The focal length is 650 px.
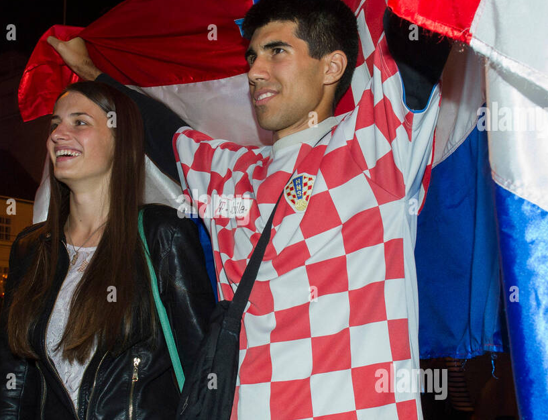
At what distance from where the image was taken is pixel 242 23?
2.01m

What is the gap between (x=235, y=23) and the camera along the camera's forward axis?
94.4 inches

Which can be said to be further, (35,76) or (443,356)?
(35,76)

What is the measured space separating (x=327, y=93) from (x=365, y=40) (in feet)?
0.55

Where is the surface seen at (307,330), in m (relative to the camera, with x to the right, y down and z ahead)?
(0.07, 0.26, 1.42)

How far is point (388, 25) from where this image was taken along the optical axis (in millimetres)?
1411

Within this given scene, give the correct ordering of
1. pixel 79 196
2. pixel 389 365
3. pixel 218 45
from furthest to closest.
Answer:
pixel 218 45, pixel 79 196, pixel 389 365

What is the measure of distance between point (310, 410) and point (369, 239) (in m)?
0.39

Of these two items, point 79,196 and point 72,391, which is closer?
point 72,391

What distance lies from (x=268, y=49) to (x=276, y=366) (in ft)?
2.85

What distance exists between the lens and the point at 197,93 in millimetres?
2523

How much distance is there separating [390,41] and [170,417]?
3.59 ft

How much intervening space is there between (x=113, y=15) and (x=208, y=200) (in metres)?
1.02

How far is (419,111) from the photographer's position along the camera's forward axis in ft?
4.72

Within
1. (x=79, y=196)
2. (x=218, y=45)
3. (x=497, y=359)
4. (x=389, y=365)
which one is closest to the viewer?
(x=389, y=365)

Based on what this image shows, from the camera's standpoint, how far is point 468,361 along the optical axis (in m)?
4.30

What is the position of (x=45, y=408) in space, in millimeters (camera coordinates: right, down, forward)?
(-631, 551, 1718)

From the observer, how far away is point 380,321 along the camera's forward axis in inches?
54.9

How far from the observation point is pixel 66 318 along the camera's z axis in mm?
1764

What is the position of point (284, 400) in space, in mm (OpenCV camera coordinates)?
(22, 412, 1388)

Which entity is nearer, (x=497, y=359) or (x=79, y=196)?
(x=79, y=196)

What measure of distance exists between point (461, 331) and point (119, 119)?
122 centimetres

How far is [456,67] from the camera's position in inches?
66.1
